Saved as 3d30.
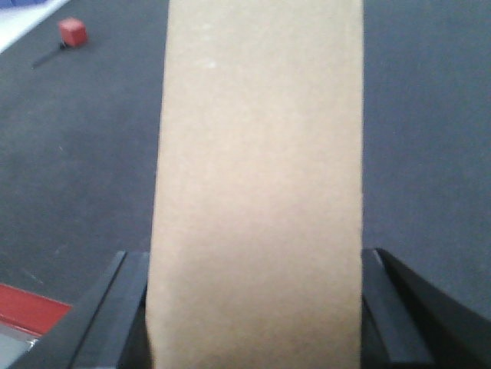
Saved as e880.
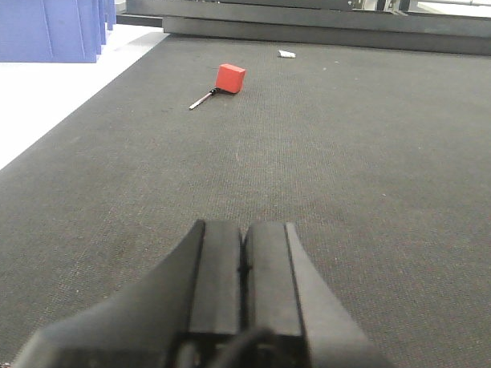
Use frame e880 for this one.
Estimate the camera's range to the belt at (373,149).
476 mm
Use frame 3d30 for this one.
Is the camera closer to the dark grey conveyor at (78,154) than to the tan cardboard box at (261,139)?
no
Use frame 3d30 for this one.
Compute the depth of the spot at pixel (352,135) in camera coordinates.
82 mm
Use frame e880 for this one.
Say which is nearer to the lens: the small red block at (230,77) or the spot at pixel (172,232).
the spot at pixel (172,232)
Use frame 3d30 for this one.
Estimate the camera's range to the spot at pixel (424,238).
383 mm
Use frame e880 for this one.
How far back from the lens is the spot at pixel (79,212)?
333 mm
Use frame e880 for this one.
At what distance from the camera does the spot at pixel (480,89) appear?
736 mm
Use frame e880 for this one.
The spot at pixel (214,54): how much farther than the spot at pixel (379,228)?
539 mm
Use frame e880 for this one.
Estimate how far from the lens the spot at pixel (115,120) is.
517 mm
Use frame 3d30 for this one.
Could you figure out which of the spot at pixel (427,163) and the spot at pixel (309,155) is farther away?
the spot at pixel (427,163)
